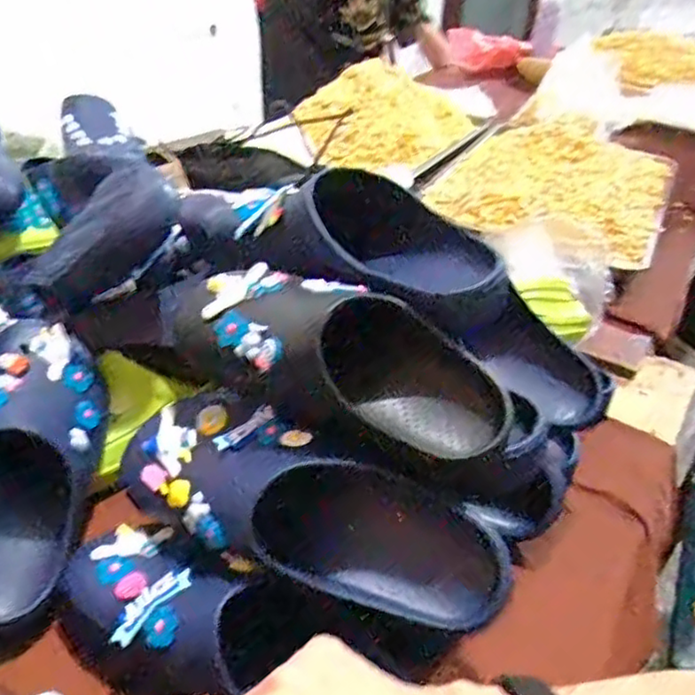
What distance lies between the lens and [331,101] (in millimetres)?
1279

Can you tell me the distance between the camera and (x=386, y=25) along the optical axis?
160.4cm

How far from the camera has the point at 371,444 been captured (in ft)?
1.540

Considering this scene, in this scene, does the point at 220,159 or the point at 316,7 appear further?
the point at 316,7

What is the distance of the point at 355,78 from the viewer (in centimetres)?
129.7

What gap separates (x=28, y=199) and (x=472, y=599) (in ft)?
2.985

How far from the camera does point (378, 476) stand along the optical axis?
1.543 ft

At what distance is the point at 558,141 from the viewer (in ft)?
4.526

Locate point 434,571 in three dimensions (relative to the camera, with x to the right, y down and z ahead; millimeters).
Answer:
(60, 154, 463)

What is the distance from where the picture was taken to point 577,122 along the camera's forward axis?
1571 mm

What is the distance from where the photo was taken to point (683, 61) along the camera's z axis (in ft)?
6.590

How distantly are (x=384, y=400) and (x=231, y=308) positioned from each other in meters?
0.132

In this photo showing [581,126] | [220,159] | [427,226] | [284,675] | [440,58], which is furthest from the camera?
[440,58]

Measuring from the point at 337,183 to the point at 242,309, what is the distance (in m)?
0.126

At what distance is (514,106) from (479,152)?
2.116 feet

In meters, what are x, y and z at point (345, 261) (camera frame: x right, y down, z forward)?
(-0.002, -0.065, 0.515)

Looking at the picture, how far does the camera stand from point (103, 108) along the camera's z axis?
1026 millimetres

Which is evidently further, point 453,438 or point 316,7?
point 316,7

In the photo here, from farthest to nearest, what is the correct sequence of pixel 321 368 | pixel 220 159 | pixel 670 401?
1. pixel 220 159
2. pixel 670 401
3. pixel 321 368

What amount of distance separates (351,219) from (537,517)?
31.1 cm

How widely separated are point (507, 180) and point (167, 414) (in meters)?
0.852

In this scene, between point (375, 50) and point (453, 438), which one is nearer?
point (453, 438)

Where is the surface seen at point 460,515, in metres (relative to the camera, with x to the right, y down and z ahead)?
(0.077, 0.115, 0.462)
